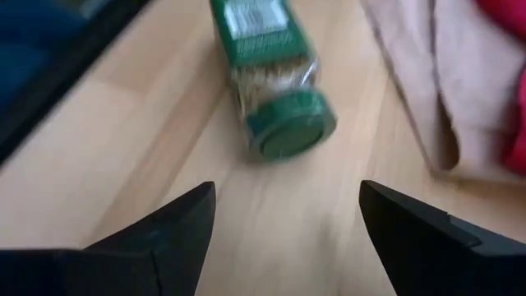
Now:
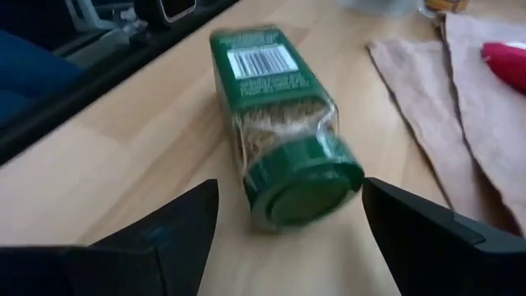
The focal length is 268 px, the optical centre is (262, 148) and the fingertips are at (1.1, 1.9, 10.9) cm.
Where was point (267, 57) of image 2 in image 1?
[261, 14]
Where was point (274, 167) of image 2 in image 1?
[265, 117]
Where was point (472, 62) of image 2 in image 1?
out of view
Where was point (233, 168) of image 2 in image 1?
[234, 110]
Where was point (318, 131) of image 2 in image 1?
[302, 83]
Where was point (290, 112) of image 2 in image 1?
[280, 65]
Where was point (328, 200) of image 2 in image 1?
[306, 140]
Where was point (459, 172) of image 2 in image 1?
[426, 104]
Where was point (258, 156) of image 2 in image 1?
[254, 105]
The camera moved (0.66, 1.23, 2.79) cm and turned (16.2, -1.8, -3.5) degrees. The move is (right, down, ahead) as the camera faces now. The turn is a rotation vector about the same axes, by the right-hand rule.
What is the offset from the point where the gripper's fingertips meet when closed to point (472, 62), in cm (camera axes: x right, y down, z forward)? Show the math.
Match in image 1: out of view, so can't triangulate
Depth by eye ≈ 19.9 cm
Right of the camera ≈ 15.8 cm
Down from the camera ≈ -6.5 cm
From the fingertips = (right, down, depth) - fingertips = (15.8, -6.5, 19.9) - (1.1, 1.9, 10.9) = (14.7, -8.4, 9.0) cm
Between the fingers? no
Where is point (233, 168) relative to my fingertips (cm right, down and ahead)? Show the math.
Match in image 1: (234, 110)
Lens distortion: small
Corrected for the turn = (234, 110) rotated by (-16.2, 1.8, 3.5) degrees = (243, 185)
Shift in y = 185 - 168 = 17 px
Pixels from centre = 185 - 148 = 37 px
Depth = (focal length × move down - pixels from centre × move ahead) / shift = (268 × 1.23 - 37 × 2.79) / 17 = (329.64 - 103.23) / 17 = 226.41 / 17 = 13.3 cm
Right of the camera = (x - centre x) × depth / focal length = (233 - 262) × 13.3 / 268 = -1.4 cm
Down from the camera = (y - centre y) × depth / focal length = (168 - 148) × 13.3 / 268 = 1.0 cm
From the fingertips = (right, down, depth) - fingertips = (-1.4, 1.0, 13.3) - (1.1, 1.9, 10.9) = (-2.5, -0.9, 2.4) cm
Between the fingers? no
